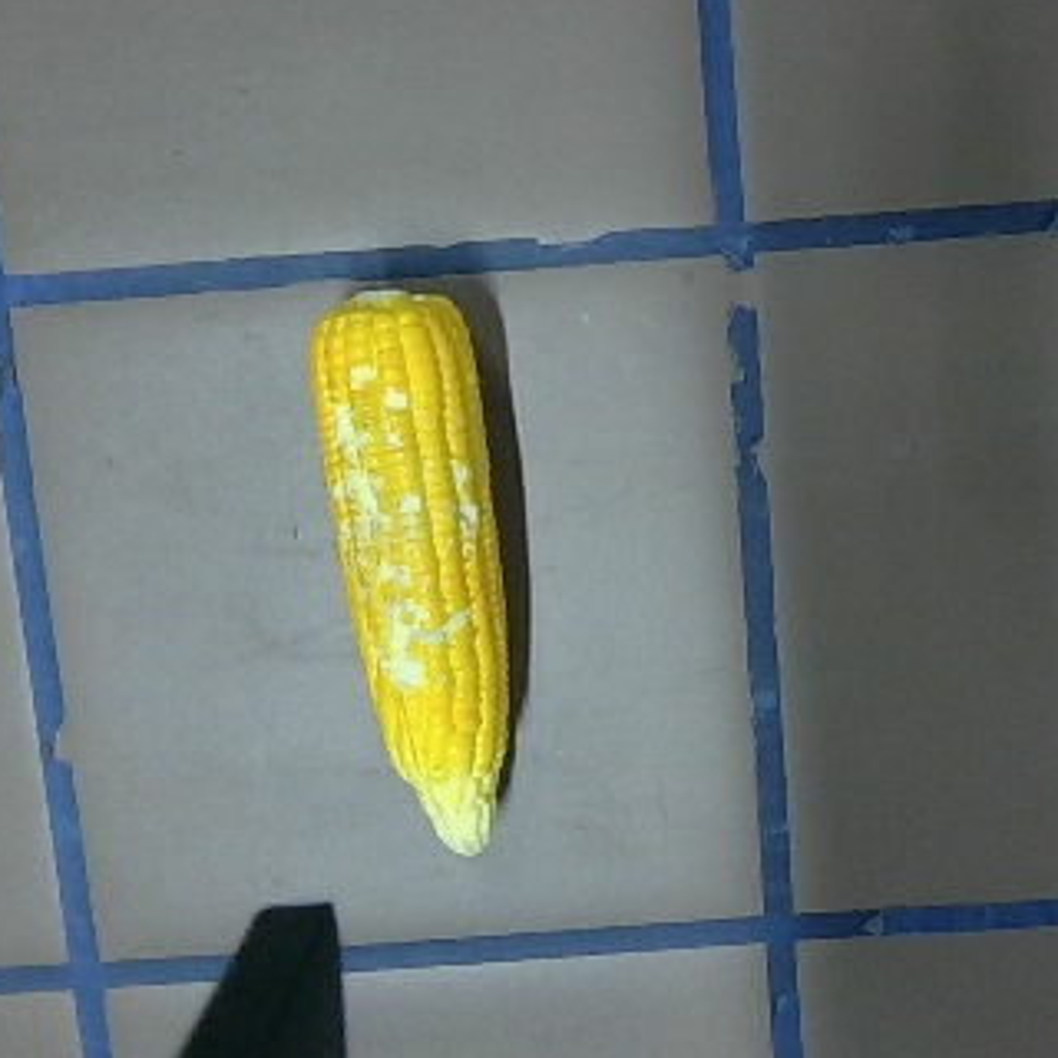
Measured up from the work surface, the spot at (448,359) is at 1.3 inches.
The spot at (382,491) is 1.8 inches above the work surface.
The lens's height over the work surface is 18.9 inches.
